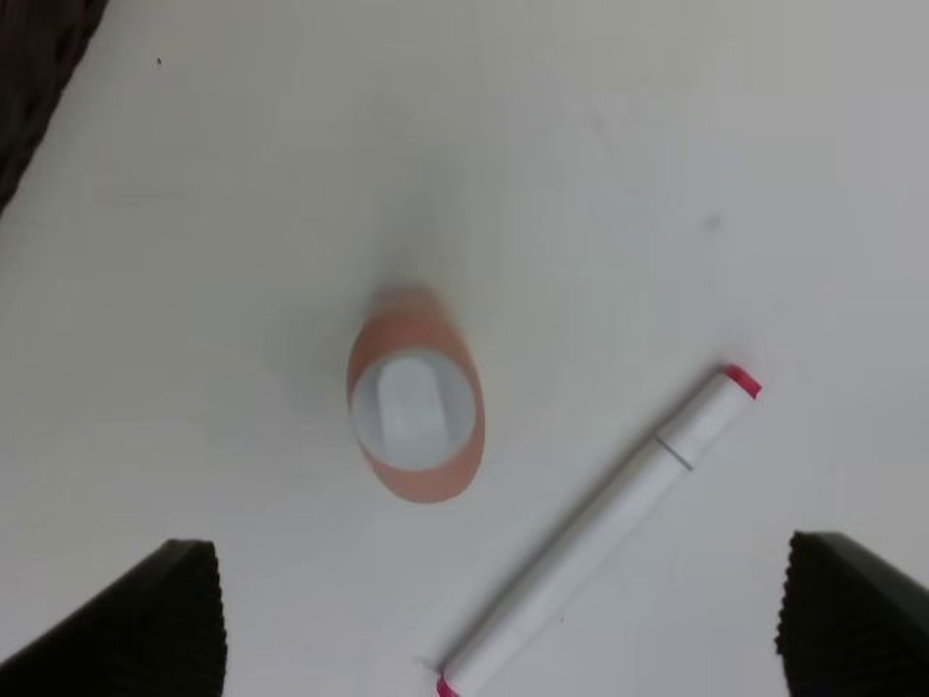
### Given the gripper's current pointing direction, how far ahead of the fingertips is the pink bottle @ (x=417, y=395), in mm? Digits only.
54

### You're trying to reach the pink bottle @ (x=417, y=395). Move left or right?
left

